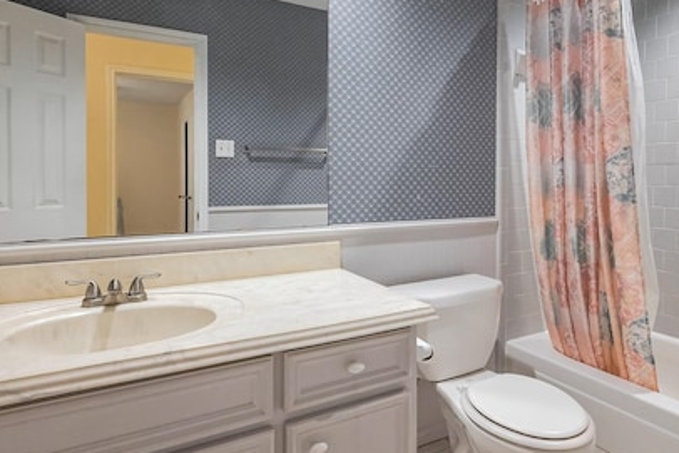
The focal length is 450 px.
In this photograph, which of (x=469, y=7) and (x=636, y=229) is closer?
(x=636, y=229)

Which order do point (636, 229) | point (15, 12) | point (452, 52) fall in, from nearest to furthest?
point (15, 12) → point (636, 229) → point (452, 52)

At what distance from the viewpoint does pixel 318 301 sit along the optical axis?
4.09 ft

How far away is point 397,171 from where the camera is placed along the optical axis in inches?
71.3

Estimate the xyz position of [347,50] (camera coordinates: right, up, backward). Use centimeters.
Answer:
(3, 67, -166)

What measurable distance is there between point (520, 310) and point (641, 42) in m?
1.55

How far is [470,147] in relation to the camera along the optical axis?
1.98m

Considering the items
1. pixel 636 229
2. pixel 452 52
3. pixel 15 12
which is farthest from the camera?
pixel 452 52

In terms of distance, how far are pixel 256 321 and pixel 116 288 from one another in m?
0.44

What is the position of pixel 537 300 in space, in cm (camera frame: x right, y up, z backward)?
(100, -36, -223)

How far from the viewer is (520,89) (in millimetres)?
2040

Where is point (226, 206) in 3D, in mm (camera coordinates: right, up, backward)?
(-368, 73, -1547)

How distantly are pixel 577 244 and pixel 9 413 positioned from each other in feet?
5.91

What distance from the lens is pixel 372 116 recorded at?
1735mm

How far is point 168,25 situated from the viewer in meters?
1.42

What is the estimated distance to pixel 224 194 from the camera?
1536 mm

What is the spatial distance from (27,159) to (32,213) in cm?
15

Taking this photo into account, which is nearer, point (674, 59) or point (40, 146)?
point (40, 146)

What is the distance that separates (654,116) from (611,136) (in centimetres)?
90

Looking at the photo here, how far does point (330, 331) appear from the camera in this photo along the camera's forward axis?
1060 mm

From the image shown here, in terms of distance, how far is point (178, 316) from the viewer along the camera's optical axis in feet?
4.24

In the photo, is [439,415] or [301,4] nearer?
[301,4]

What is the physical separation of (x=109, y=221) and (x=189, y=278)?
283 millimetres
